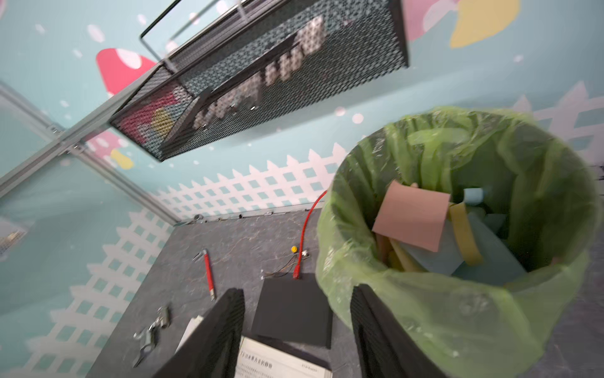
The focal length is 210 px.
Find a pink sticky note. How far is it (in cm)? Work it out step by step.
Location: (412, 214)
Edge pixels: (404, 242), (417, 188)
Span in the image = √((417 - 404)² + (242 - 188)²) = 56 px
True span ≈ 7.5 cm
Distance from the camera = focal length · true span / span in the image = 210 · 7.5 / 56 = 28.1 cm
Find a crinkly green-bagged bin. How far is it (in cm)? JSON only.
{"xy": [481, 328], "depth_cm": 14.0}
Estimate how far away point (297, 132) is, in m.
0.467
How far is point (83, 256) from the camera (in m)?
0.641
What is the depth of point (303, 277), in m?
0.468
